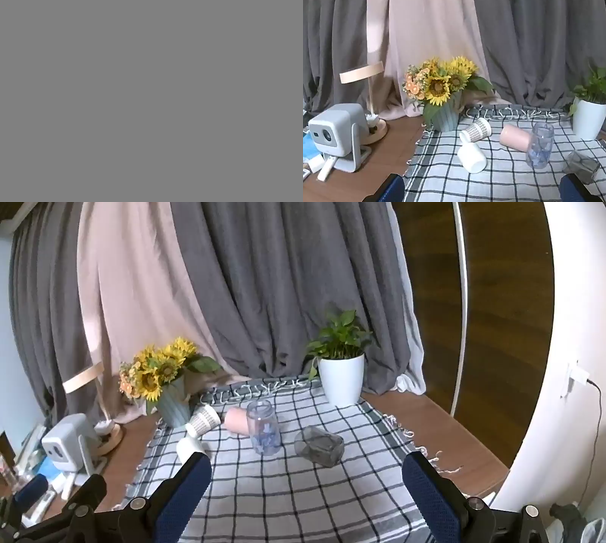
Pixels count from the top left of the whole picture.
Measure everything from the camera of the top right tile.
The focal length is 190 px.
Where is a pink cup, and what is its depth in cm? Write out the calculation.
Position in the image: (515, 136)
Endpoints: (511, 148), (518, 128)
Apparent size = sqrt((518 - 511)^2 + (148 - 128)^2) = 21 px
True size: about 6.9 cm
Distance from the camera = focal length * true size / apparent size = 190 * 6.9 / 21 = 62.4 cm
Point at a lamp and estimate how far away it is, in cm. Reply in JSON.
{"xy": [362, 73], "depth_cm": 52.3}
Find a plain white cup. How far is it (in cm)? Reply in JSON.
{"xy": [471, 157], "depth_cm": 48.8}
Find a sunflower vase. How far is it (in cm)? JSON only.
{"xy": [444, 96], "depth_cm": 56.7}
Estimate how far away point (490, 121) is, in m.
0.790
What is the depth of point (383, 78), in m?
0.788
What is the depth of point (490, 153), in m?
0.589
